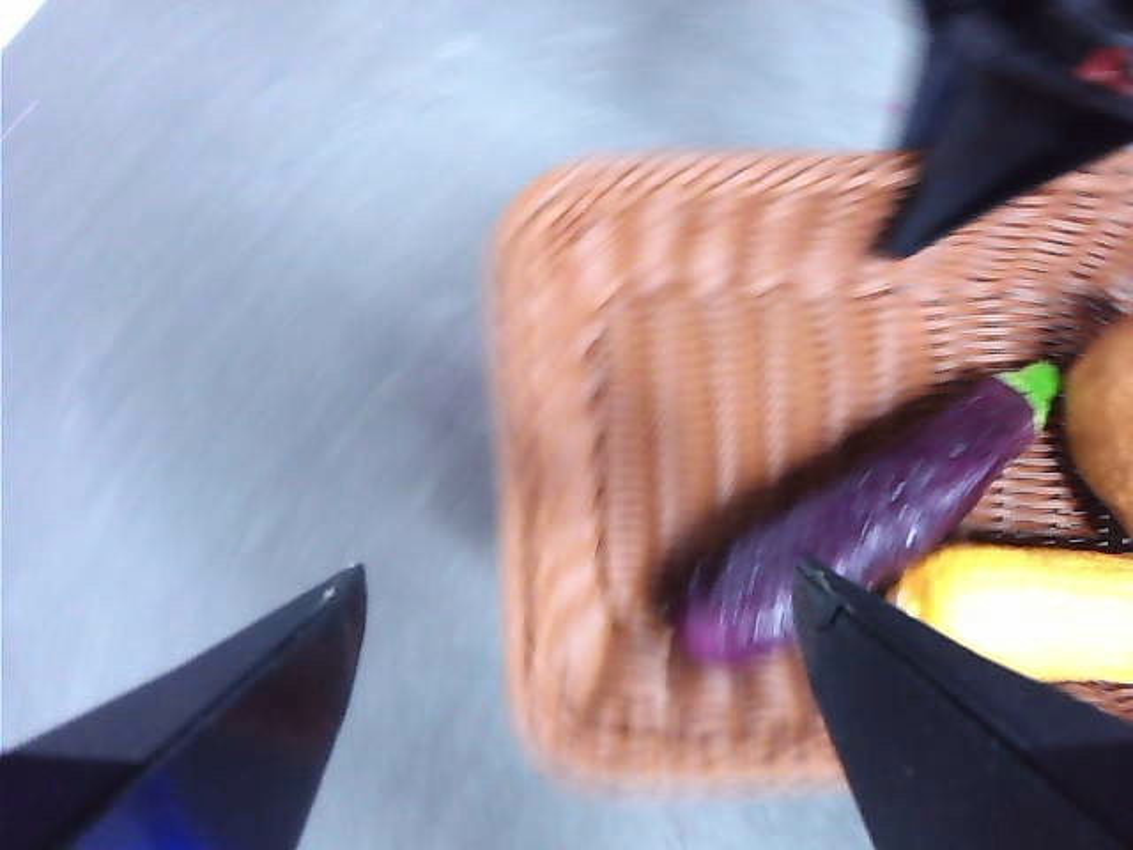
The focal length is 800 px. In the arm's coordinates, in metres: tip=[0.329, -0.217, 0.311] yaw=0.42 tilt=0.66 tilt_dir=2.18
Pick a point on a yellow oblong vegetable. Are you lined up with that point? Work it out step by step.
Yellow oblong vegetable: at (1045, 611)
Where the gripper would land if it went straight down: (666, 641)
Gap right in the picture ~ 0.138 m
Gap up in the picture ~ 0.005 m
Picture right, in the arm's axes = (cos(yaw), sin(yaw)) = (cos(0.42), sin(0.42)) = (0.913, 0.408)
Picture up, in the arm's axes = (-sin(yaw), cos(yaw)) = (-0.408, 0.913)
Move = gap right * picture right + gap up * picture up = 0.138 * (0.913, 0.408) + 0.005 * (-0.408, 0.913) = (0.124, 0.061) m
Target = tip + move = (0.329, -0.217) + (0.124, 0.061) = (0.453, -0.156) m
Distance to move = sqrt(0.124**2 + 0.061**2) = 0.138 m
Lined up (within 0.02 m)? 0.138 >= 0.02, so no
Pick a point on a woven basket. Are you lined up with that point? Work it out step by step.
Woven basket: at (698, 417)
Where the gripper would land if it went straight down: (666, 641)
Gap right in the picture ~ 0.022 m
Gap up in the picture ~ 0.081 m
Picture right, in the arm's axes = (cos(yaw), sin(yaw)) = (cos(0.42), sin(0.42)) = (0.913, 0.408)
Picture up, in the arm's axes = (-sin(yaw), cos(yaw)) = (-0.408, 0.913)
Move = gap right * picture right + gap up * picture up = 0.022 * (0.913, 0.408) + 0.081 * (-0.408, 0.913) = (-0.013, 0.083) m
Target = tip + move = (0.329, -0.217) + (-0.013, 0.083) = (0.316, -0.134) m
Distance to move = sqrt((-0.013)**2 + 0.083**2) = 0.084 m
Lined up (within 0.02 m)? 0.084 >= 0.02, so no
